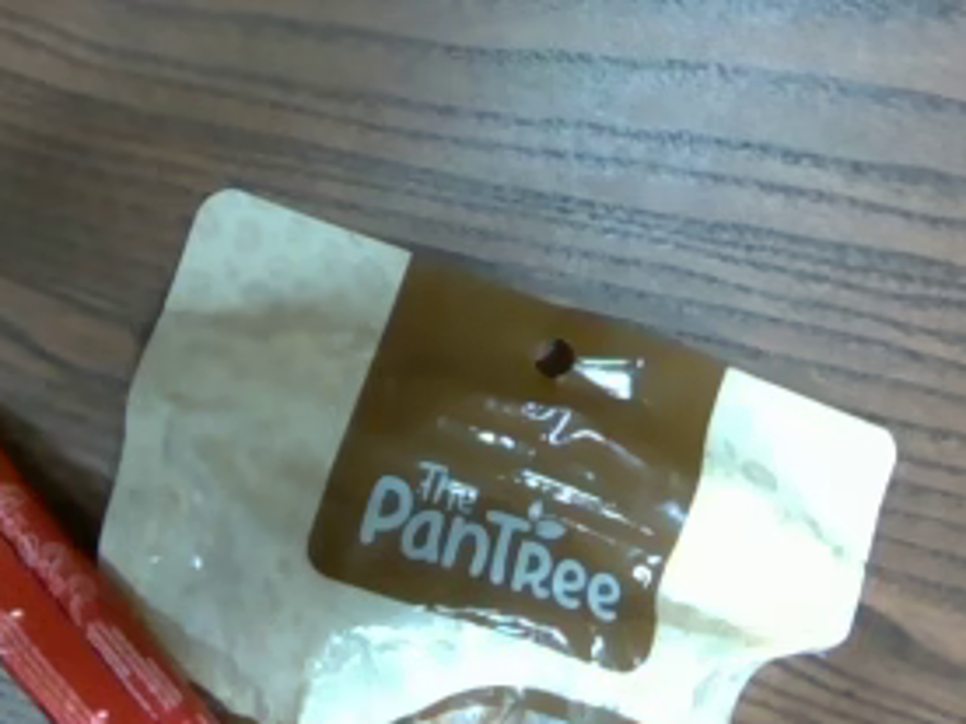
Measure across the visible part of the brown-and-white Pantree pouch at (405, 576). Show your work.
Real size ≈ 13.6 cm
Opposite edges: (119, 479), (739, 691)
Size in the image = √((739 - 119)² + (691 - 479)²) = 655 px
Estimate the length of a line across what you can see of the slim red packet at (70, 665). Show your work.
Real size ≈ 2.7 cm
Opposite edges: (32, 699), (130, 614)
Size in the image = √((130 - 32)² + (699 - 614)²) = 130 px
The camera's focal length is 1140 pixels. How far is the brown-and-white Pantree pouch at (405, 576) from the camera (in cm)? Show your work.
Distance from the camera = focal length · real size / size in the image = 1140 · 13.6 / 655 = 23.7 cm
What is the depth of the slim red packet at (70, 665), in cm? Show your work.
Distance from the camera = focal length · real size / size in the image = 1140 · 2.7 / 130 = 23.7 cm
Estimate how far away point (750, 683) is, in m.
0.252
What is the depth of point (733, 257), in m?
0.236
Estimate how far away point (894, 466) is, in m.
0.244
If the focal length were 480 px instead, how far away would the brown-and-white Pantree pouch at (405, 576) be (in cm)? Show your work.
Distance from the camera = focal length · real size / size in the image = 480 · 13.6 / 655 = 10.0 cm
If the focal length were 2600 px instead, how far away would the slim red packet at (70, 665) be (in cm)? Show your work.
Distance from the camera = focal length · real size / size in the image = 2600 · 2.7 / 130 = 54.0 cm
